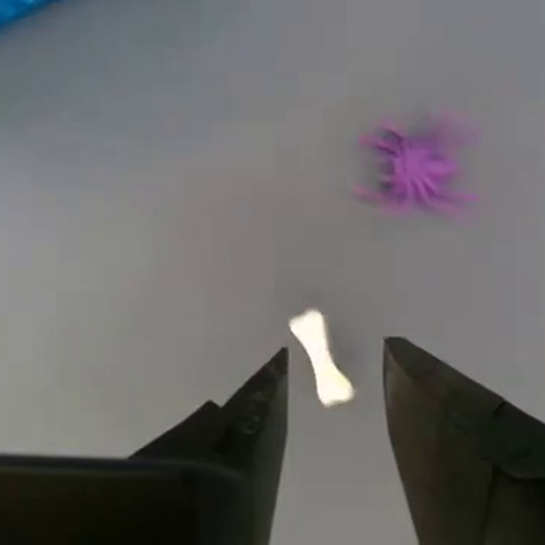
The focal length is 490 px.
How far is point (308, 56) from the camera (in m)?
0.13
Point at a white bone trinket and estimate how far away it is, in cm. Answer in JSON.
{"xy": [321, 359], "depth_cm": 13.1}
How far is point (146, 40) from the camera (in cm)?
13.2
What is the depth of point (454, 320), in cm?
13.1
